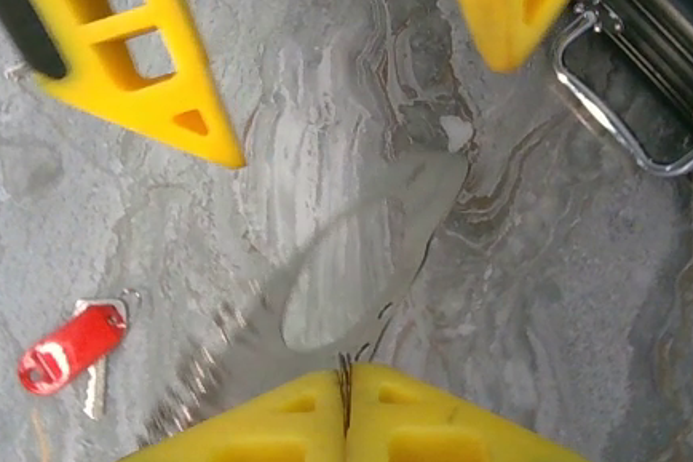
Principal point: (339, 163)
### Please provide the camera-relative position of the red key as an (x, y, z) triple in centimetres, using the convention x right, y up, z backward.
-11.0, -7.5, -27.8

